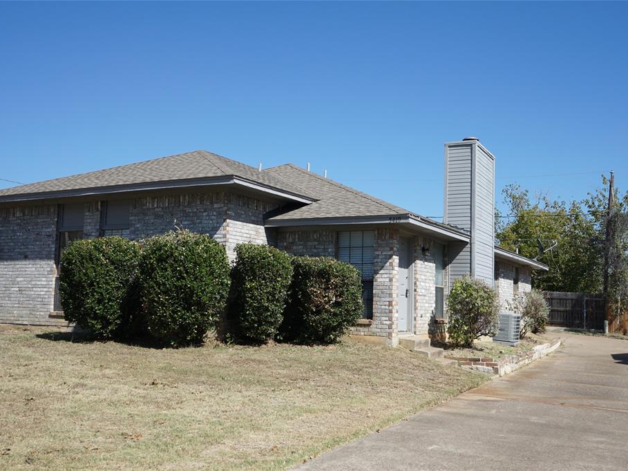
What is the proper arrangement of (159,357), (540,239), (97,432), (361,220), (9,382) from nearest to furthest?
(97,432) → (9,382) → (159,357) → (361,220) → (540,239)

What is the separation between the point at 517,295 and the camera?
2471cm

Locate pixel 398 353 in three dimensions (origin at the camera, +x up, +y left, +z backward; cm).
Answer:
(-257, -184, -1340)

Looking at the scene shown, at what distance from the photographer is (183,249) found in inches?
483

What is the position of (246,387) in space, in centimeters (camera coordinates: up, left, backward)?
(-235, 103, -956)

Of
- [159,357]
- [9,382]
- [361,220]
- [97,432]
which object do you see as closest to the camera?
[97,432]

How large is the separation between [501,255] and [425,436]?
15.5 meters

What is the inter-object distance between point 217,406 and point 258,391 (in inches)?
45.2

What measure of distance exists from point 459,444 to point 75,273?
339 inches

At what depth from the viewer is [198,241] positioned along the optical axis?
1256 centimetres

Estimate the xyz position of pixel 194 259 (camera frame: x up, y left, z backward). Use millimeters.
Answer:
(-469, 2349, -12231)

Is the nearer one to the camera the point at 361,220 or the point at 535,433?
the point at 535,433

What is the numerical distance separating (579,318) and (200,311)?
25.9 metres

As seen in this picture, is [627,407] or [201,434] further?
[627,407]

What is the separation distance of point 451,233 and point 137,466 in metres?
12.3

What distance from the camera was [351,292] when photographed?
44.2ft

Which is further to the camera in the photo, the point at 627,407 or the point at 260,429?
the point at 627,407

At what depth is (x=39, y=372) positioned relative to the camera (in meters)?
9.61

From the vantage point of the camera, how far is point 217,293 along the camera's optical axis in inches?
496

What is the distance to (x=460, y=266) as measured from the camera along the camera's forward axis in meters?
17.9

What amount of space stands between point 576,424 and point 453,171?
10839 mm

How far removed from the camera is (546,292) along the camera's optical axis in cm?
3253

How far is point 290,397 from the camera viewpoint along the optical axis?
9.17m
